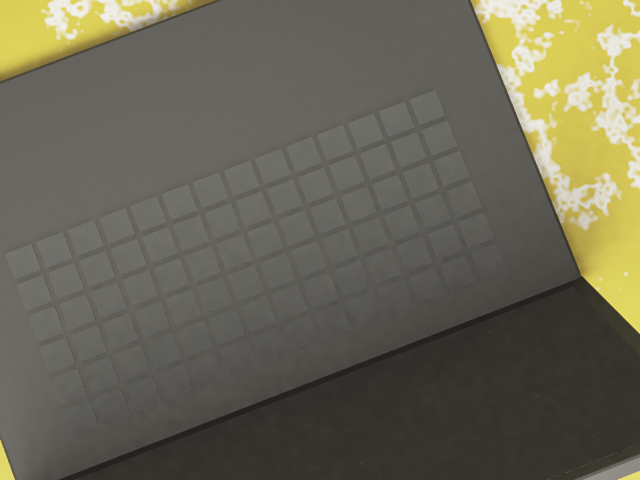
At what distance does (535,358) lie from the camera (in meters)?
0.807

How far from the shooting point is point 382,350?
880mm

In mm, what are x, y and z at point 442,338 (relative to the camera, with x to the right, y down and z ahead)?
(69, 55, 870)

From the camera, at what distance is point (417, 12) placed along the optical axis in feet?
2.950

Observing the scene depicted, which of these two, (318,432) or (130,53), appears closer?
(318,432)

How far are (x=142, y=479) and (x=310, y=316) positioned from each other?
0.133 metres

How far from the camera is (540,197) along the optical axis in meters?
0.889

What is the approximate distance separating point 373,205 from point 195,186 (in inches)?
4.03

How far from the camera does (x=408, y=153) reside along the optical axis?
890 millimetres

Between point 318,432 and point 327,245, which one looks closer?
point 318,432

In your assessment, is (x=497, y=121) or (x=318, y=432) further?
(x=497, y=121)

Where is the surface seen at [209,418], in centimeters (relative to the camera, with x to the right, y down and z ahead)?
(-6.2, 10.1, 87.6)

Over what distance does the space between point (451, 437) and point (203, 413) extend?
0.175 meters

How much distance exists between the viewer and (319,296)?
88.2 centimetres

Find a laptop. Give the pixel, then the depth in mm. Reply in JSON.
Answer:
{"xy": [295, 261], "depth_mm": 884}

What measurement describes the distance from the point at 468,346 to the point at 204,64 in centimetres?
22.2

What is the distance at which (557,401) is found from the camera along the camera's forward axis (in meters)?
0.755

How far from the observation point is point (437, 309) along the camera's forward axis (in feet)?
2.894
